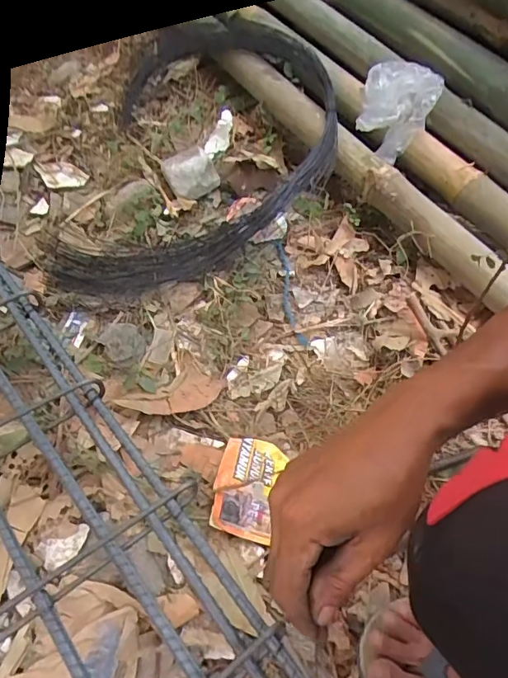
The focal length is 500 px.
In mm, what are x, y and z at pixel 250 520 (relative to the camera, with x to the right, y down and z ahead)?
(-4, 201, 558)

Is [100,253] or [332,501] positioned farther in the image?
[100,253]

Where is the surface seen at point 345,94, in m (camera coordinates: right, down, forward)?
(0.148, -0.394, 0.812)

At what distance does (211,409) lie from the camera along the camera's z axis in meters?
0.636

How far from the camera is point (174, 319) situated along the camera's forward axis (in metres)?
0.703

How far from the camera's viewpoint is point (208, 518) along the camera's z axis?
557 mm

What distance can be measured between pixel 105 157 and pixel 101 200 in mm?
103

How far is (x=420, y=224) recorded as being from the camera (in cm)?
69.5

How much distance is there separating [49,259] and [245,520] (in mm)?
476

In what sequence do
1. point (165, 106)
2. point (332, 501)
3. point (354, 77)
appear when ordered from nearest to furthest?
point (332, 501)
point (354, 77)
point (165, 106)

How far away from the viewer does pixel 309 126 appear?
2.697 ft

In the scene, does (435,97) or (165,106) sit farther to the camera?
(165,106)

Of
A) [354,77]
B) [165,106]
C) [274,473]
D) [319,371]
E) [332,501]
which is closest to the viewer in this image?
[332,501]

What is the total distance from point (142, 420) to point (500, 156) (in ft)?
2.045

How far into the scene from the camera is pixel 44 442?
0.487 meters

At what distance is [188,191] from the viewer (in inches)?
31.52

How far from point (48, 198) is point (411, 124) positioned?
0.583m

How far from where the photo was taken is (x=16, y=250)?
74.2 centimetres

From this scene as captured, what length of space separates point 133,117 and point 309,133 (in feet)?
1.090

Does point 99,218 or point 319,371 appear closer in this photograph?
point 319,371

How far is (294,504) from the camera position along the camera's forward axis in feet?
0.959

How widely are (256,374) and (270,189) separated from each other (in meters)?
0.328

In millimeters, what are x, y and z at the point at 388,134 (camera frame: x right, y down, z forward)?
(207, -314, 773)
